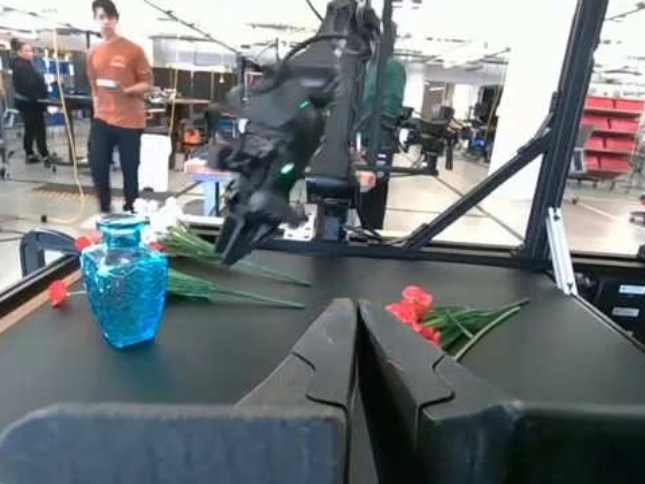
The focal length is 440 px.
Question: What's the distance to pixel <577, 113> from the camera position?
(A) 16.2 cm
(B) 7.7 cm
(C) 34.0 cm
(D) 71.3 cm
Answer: D

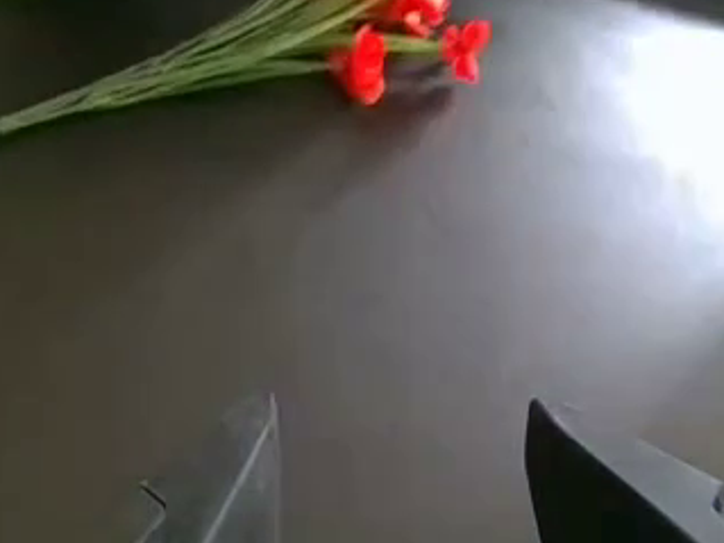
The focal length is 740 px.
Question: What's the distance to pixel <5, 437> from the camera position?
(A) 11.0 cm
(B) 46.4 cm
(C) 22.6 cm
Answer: C

